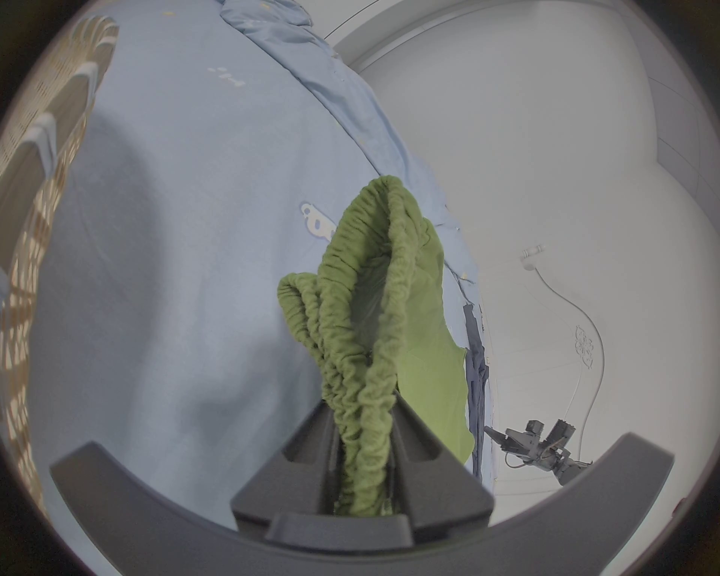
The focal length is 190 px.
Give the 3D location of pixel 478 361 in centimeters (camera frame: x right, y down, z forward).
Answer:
(40.1, 24.9, 57.1)

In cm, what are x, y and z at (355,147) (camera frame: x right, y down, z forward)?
(-0.8, -27.4, 32.7)

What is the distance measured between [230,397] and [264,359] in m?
0.030

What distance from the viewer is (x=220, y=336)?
0.091m

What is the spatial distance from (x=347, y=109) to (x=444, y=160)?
4.017 ft

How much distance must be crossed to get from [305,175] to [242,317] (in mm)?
161

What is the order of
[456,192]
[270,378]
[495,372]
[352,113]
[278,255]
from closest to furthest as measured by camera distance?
[270,378] → [278,255] → [352,113] → [495,372] → [456,192]

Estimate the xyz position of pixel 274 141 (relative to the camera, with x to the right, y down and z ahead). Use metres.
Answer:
(-0.089, -0.154, 0.164)

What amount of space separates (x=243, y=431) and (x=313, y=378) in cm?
5.9

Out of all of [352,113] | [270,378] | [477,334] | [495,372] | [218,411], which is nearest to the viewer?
[218,411]

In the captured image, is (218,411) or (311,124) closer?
(218,411)

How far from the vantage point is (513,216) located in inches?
50.35

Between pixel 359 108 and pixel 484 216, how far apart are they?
1.648 metres

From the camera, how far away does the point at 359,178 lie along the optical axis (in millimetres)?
292

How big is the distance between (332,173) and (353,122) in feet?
0.716

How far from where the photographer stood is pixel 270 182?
148 millimetres

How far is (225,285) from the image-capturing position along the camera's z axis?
102 millimetres

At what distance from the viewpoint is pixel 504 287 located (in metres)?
1.080

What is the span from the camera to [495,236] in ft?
4.309

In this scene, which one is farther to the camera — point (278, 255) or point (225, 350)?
point (278, 255)

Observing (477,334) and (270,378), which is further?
(477,334)

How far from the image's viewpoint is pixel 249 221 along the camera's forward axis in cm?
12.4

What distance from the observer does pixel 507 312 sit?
993mm
